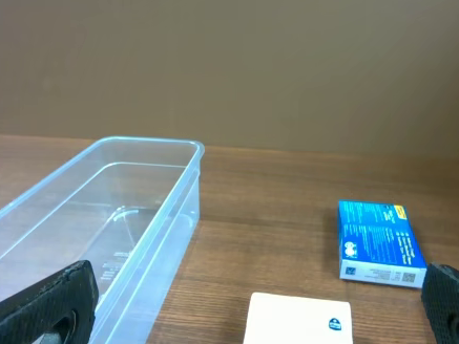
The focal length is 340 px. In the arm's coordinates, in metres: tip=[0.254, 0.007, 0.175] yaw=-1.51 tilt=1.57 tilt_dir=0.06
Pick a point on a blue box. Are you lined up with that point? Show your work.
Blue box: pixel (380, 254)
Spot straight below the gripper: below the image
Offset right in the image ~ 0.116 m
Offset up in the image ~ 0.198 m
Image right, in the arm's axes = (cos(yaw), sin(yaw)) = (cos(-1.51), sin(-1.51)) = (0.061, -0.998)
Image up, in the arm's axes = (-sin(yaw), cos(yaw)) = (0.998, 0.061)
Move = offset right * image right + offset up * image up = 0.116 * (0.061, -0.998) + 0.198 * (0.998, 0.061) = (0.205, -0.104) m
Goal = tip + move = (0.254, 0.007) + (0.205, -0.104) = (0.459, -0.097) m
Distance to move = sqrt(0.205**2 + (-0.104)**2) = 0.230 m
Lined up (within 0.02 m)? 0.230 >= 0.02, so no
